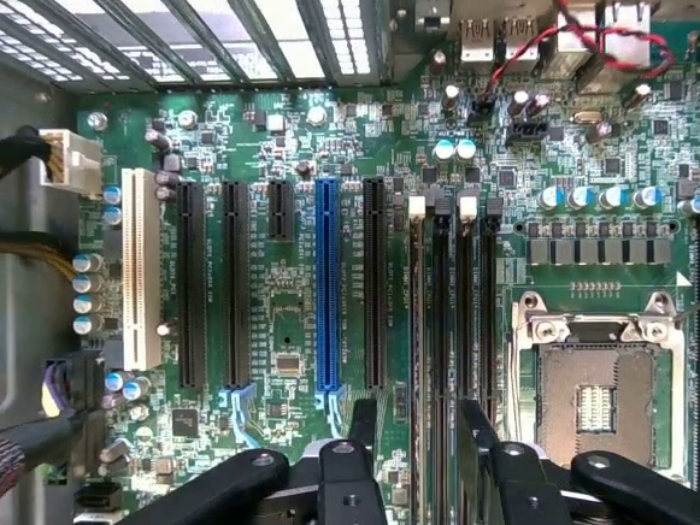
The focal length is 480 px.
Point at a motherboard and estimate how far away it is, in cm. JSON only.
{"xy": [286, 311], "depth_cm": 21.3}
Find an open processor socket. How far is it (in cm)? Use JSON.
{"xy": [594, 401], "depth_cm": 20.6}
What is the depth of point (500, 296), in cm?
20.9
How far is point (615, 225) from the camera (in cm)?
20.6
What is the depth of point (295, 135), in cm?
21.2
